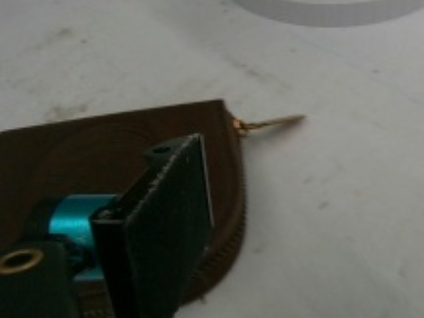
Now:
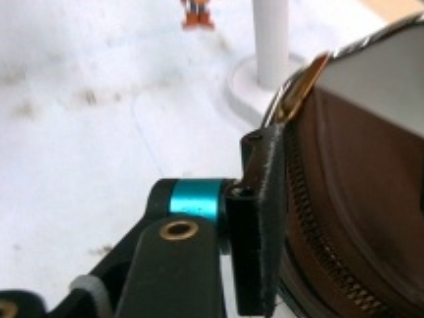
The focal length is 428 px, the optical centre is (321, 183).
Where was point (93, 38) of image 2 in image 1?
out of view
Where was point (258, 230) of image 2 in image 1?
on the gripper
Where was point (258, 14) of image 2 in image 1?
out of view
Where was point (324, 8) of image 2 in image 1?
out of view
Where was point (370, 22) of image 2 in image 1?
out of view
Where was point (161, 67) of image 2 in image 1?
out of view
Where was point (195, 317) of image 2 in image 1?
on the gripper
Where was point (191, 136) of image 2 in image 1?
out of view
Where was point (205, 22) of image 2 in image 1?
out of view
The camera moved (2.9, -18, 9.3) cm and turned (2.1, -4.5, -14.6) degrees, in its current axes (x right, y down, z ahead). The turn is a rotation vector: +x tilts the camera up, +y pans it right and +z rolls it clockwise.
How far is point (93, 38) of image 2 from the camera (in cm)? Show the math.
In image 1: out of view, so can't triangulate
Depth ≈ 31.5 cm
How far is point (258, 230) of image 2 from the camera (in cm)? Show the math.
In image 1: it moves with the camera, so can't triangulate
Depth ≈ 8.0 cm
